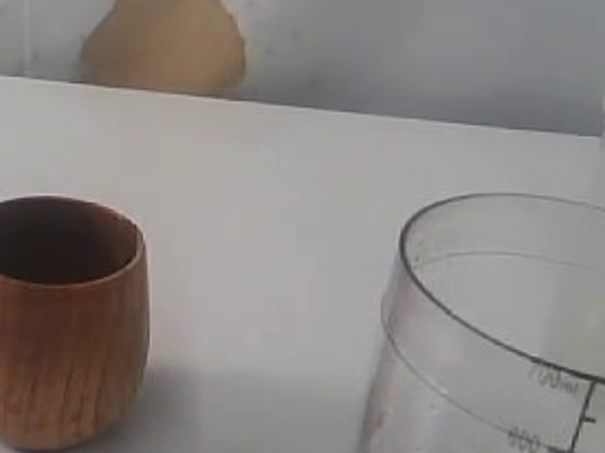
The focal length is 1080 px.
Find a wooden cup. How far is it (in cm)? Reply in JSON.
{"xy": [47, 300], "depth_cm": 34.1}
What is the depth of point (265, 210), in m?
0.577
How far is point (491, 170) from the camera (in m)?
0.668
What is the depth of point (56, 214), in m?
0.402
